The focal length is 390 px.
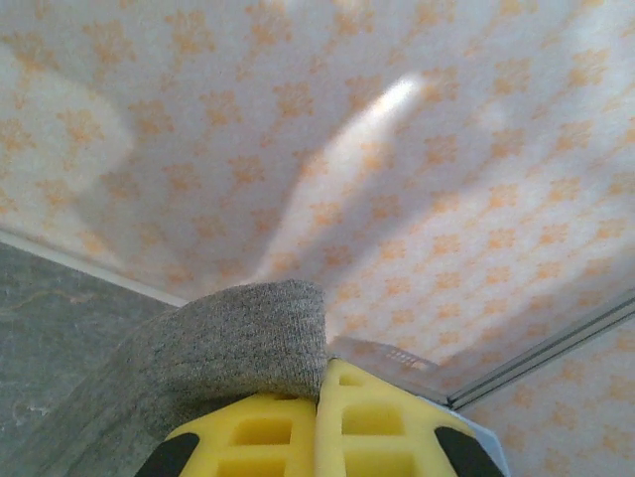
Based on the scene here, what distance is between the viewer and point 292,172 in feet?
1.873

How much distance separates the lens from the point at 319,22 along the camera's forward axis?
446 millimetres

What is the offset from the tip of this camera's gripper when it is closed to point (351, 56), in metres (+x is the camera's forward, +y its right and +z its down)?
(0.377, 0.046, -0.256)

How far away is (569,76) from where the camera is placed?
49.7cm

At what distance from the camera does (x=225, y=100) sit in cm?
49.9

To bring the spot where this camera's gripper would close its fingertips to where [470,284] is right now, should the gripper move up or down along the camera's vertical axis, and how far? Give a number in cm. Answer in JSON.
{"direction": "down", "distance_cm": 5.2}

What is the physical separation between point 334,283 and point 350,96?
34.7 cm

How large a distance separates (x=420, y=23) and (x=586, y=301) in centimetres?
66.9

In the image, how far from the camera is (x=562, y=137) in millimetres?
552

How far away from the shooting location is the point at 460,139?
548 mm

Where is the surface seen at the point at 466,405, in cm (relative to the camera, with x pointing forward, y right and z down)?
(99.3, 39.5, 42.6)

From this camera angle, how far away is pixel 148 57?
461 mm

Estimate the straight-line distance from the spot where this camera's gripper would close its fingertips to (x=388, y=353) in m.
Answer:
0.836

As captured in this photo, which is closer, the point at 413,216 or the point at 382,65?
the point at 382,65

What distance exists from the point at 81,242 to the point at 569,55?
2.466 feet

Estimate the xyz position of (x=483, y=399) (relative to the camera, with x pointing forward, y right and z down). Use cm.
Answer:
(96.6, 42.7, 40.0)

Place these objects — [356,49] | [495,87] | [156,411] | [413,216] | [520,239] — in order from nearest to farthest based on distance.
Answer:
[156,411] → [356,49] → [495,87] → [413,216] → [520,239]

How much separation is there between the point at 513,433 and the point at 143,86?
39.06 inches

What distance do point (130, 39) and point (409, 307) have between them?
0.641 metres

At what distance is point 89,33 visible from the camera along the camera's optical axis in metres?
0.441

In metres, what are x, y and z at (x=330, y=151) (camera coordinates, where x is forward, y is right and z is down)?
(0.552, 0.026, -0.124)

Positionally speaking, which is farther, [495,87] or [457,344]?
[457,344]

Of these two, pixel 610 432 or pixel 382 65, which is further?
pixel 610 432

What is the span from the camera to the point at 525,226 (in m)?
0.656

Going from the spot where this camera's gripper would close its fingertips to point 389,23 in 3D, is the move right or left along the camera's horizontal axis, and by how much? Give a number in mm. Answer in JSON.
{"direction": "right", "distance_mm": 88}

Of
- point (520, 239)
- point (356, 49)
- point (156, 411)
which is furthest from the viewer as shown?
point (520, 239)

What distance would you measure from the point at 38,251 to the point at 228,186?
0.321 metres
